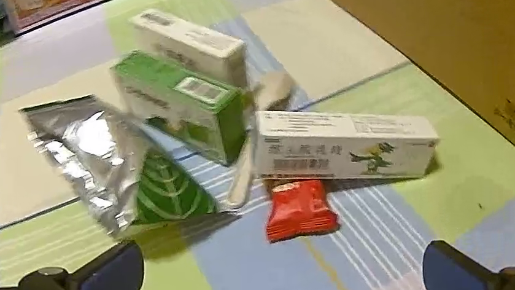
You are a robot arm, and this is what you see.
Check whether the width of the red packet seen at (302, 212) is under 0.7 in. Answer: No.
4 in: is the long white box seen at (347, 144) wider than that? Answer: No.
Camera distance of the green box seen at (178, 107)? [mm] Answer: 333 mm.
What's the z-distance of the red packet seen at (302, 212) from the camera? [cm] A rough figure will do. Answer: 29 cm.
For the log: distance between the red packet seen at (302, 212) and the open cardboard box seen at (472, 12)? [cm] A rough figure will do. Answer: 20 cm.
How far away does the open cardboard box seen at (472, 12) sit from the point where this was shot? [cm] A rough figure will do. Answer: 33 cm.
